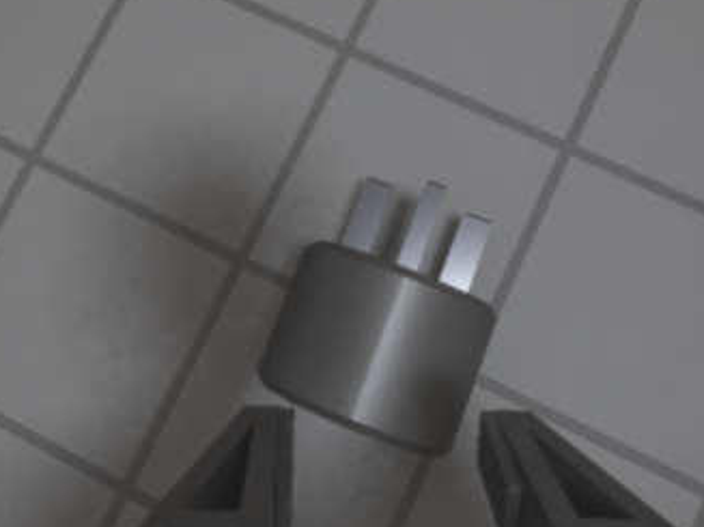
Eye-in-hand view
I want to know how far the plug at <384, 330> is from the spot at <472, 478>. Close to 2.2 inches.
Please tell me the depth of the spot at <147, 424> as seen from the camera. Approximately 7.5 inches.
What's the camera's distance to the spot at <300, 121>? Estimated at 7.7 inches.
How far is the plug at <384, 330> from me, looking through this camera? 5.9 inches from the camera.
